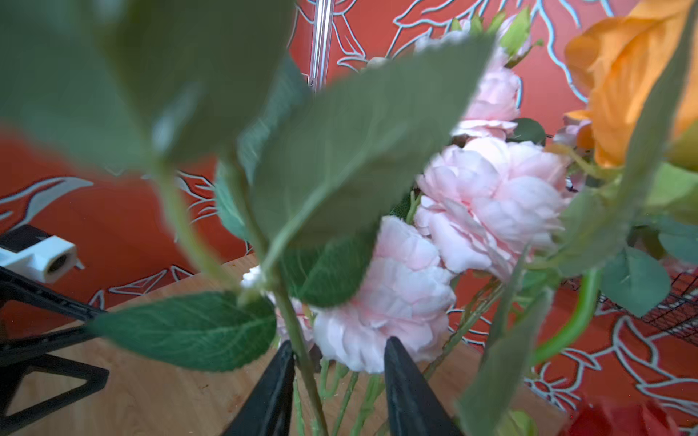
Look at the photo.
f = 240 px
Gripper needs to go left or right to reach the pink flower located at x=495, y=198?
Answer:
right
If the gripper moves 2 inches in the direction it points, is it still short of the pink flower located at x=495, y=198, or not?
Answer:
no
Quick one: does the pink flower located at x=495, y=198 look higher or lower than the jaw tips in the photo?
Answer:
higher
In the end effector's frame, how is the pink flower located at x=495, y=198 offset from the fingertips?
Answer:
right by 2.6 inches, up by 1.8 inches, forward by 1.1 inches
